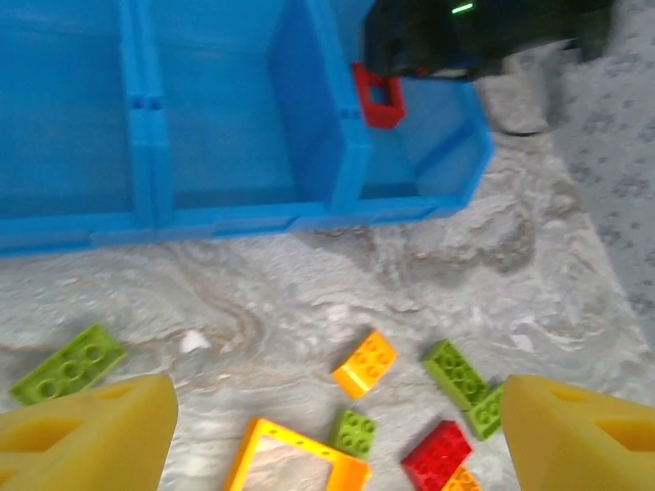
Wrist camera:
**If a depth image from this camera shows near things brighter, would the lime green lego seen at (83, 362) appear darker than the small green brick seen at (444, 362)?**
no

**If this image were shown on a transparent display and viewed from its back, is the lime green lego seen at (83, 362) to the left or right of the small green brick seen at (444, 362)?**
right

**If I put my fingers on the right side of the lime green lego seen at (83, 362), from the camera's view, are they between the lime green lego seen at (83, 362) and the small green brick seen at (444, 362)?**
yes

